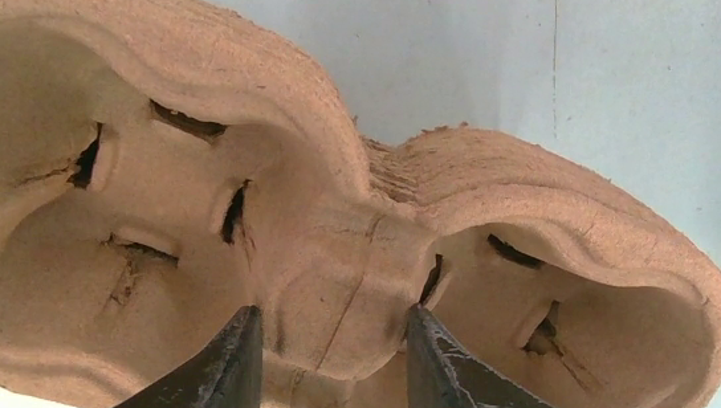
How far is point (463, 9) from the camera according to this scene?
21.7 centimetres

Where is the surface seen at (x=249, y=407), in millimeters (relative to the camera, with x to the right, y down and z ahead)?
(-22, 40, 108)

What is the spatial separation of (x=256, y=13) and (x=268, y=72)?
9.3 centimetres

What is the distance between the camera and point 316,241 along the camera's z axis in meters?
0.133

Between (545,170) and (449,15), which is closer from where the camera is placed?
(545,170)

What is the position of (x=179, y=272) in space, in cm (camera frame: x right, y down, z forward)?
(-5.5, 2.1, 16.8)

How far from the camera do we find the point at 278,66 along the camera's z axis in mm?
118

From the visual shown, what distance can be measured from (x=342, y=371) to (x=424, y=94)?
12.3 centimetres

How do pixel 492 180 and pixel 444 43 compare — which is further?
pixel 444 43

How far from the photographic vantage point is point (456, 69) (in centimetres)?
22.6

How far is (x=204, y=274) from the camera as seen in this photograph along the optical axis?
0.167 metres

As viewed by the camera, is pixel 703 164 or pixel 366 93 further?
pixel 703 164

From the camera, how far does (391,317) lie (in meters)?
0.140

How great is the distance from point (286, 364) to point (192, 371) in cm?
5.3

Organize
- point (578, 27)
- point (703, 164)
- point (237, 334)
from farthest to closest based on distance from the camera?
point (703, 164) → point (578, 27) → point (237, 334)

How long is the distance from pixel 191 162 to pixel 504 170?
0.084 metres

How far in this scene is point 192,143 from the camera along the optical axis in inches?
6.21

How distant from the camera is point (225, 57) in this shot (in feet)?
0.380

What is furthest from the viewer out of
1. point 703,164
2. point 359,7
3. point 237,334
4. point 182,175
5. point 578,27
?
point 703,164

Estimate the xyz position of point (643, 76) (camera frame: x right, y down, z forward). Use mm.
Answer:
(119, -53, 248)

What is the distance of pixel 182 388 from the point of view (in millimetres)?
87

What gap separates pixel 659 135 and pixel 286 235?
20.0 cm

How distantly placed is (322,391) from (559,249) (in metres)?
0.072
